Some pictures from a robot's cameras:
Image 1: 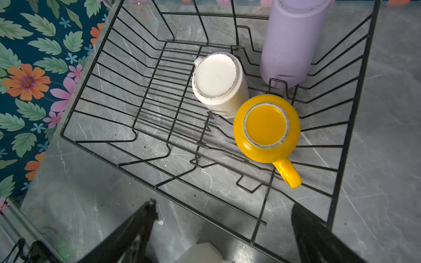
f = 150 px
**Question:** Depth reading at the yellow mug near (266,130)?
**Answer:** Roughly 6.7 inches

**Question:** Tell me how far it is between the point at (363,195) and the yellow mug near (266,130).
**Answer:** Roughly 8.1 inches

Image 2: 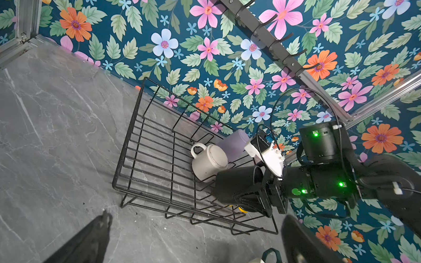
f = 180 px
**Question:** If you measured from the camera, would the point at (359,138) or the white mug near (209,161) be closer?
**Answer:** The white mug near (209,161)

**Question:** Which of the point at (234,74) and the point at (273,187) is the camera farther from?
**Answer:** The point at (234,74)

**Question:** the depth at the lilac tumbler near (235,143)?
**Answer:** Roughly 23.5 inches

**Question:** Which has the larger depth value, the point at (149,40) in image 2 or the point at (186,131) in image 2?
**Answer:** The point at (186,131) in image 2

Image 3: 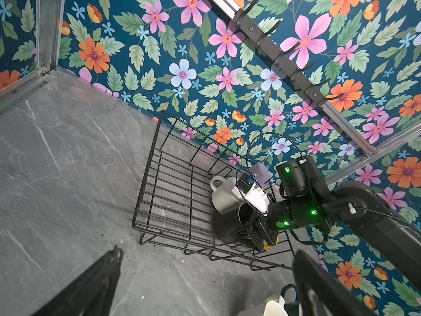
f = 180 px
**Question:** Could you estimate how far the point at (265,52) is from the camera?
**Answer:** Roughly 19.8 inches

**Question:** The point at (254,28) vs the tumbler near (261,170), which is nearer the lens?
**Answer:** The point at (254,28)

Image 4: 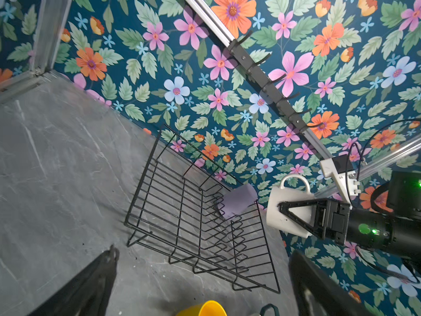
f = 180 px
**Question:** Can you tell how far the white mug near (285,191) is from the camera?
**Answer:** Roughly 13.8 inches

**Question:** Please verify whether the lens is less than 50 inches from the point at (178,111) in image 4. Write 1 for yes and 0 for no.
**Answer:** 1

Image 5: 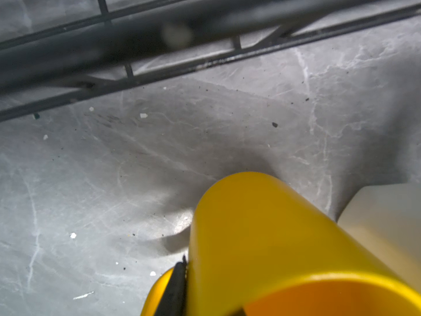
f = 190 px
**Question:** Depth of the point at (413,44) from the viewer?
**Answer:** Roughly 5.6 inches

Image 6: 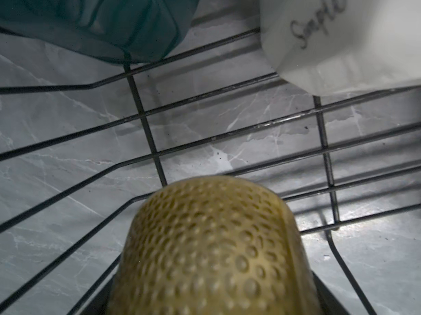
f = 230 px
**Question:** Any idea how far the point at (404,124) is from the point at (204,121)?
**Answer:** Roughly 5.5 inches

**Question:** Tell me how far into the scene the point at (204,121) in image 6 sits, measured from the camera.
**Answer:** Roughly 6.6 inches

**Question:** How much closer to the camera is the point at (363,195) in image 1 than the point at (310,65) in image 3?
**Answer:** 11.0 inches

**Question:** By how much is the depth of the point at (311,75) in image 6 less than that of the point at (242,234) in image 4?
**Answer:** 23.8 inches

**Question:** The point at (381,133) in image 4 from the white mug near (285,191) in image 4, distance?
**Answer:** Roughly 27.1 inches

